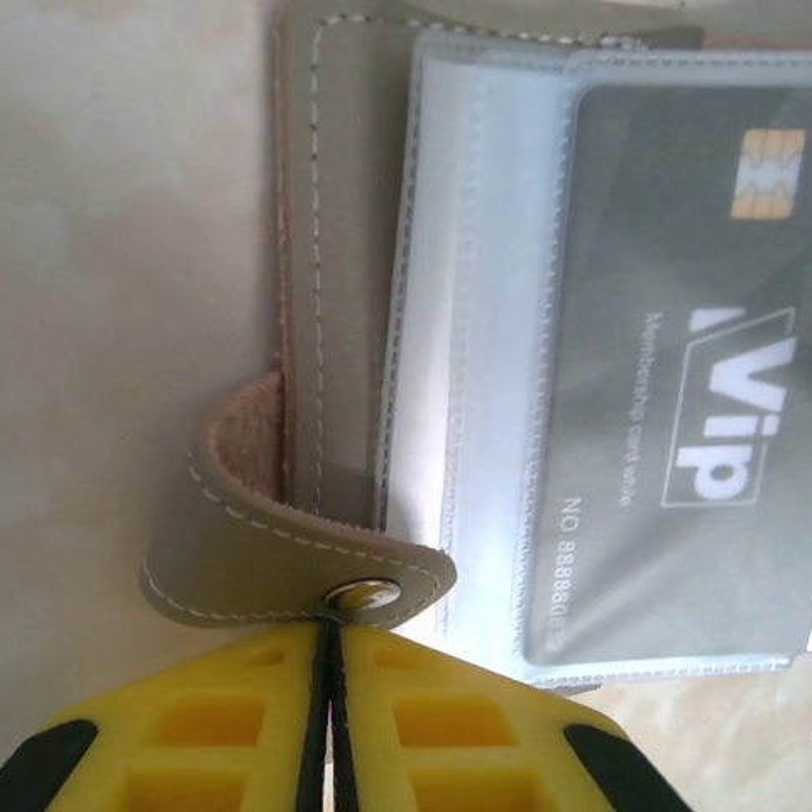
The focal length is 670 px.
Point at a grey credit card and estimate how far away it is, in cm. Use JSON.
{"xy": [716, 325], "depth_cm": 9.4}
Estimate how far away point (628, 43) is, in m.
0.087
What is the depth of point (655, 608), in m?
0.108
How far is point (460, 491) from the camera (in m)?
0.092
